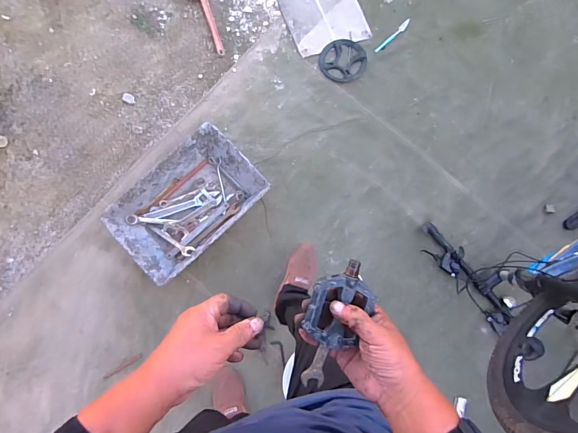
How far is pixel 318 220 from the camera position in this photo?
1282mm

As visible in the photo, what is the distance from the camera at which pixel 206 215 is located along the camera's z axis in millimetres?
1254

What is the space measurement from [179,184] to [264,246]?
37.7 cm

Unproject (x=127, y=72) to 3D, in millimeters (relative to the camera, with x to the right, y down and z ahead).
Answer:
(-593, -529, 1324)

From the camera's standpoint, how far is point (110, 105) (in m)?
1.312

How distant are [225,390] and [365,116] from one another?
1.088 m

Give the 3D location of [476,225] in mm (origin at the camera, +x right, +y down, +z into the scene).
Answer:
(703, 33, 1350)

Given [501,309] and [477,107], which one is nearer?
[501,309]

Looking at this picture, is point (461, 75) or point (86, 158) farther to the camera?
point (461, 75)

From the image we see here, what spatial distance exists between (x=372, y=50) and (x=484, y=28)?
0.483 metres

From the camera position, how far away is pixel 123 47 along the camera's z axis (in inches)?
52.34

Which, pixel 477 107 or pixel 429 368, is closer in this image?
pixel 429 368

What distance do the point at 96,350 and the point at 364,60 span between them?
4.633 ft

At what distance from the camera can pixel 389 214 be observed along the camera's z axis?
4.252 ft

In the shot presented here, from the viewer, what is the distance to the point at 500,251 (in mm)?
1333

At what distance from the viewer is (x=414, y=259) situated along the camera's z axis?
1.278 m

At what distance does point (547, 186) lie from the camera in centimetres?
137.9

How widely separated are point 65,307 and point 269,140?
2.991 ft

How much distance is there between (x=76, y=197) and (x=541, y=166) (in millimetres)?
1748

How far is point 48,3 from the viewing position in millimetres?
1323

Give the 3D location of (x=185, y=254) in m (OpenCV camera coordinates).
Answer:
(-0.339, 0.125, 1.181)
